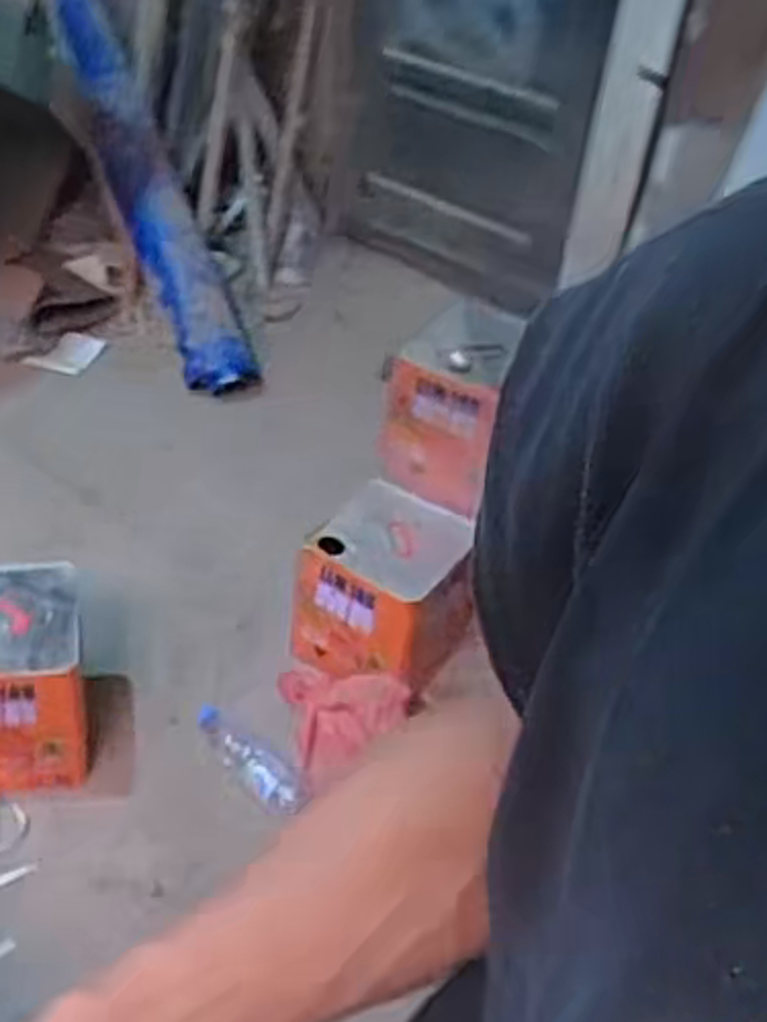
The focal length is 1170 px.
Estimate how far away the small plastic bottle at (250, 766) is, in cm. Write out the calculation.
Edge pixels: (199, 711), (301, 804)
Actual span ~ 21.9 cm
Span in pixels = sqrt((301 - 199)**2 + (804 - 711)**2) = 138 px
Distance = focal length * actual span / span in pixels = 1170 * 21.9 / 138 = 185.7 cm
